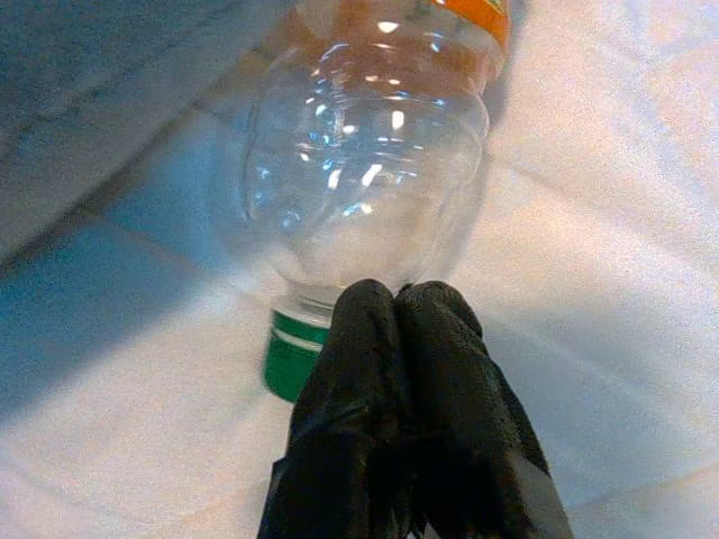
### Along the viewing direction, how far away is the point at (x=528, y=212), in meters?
0.117 m

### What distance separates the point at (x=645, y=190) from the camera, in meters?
0.115 m

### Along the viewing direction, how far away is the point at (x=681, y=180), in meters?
0.114 m

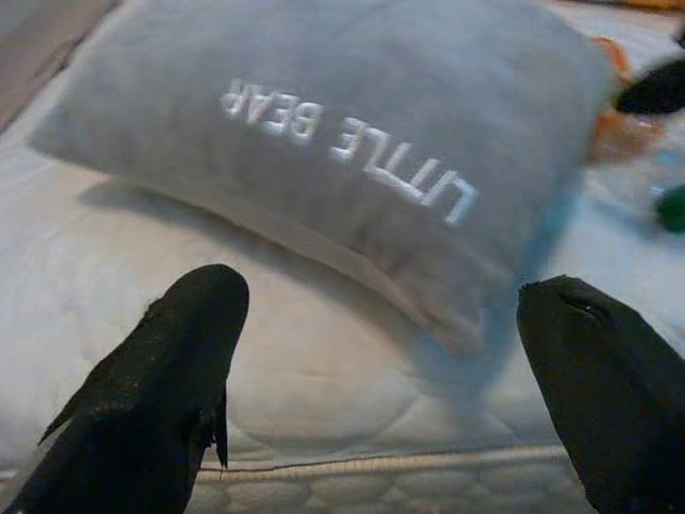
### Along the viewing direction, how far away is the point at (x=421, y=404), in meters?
0.292 m

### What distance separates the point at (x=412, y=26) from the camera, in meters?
0.239 m

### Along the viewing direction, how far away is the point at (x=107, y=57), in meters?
0.313 m

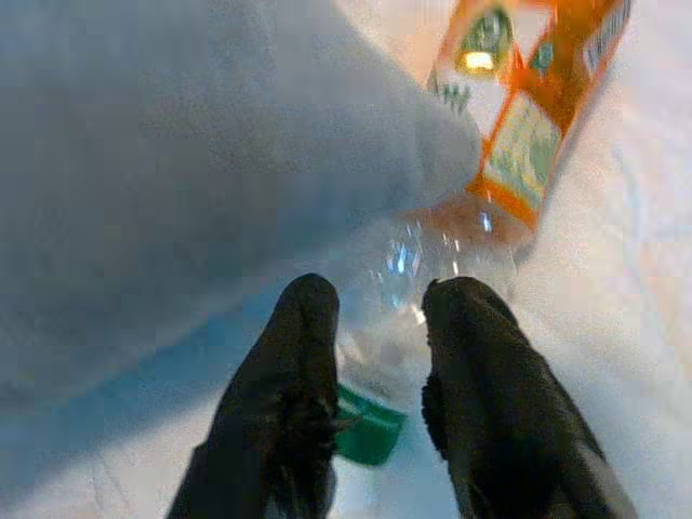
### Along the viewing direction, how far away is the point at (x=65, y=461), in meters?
0.178 m

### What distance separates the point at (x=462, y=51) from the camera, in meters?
0.143 m

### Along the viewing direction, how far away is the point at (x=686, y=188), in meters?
0.158 m

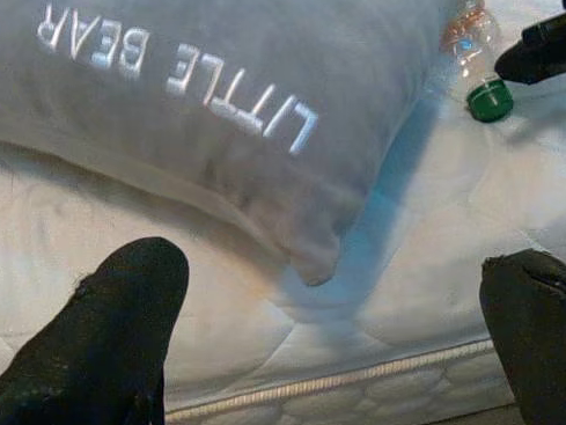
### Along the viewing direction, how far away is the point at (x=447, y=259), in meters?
0.310 m

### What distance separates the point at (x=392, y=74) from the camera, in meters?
0.241 m

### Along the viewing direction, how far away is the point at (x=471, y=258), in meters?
0.309 m

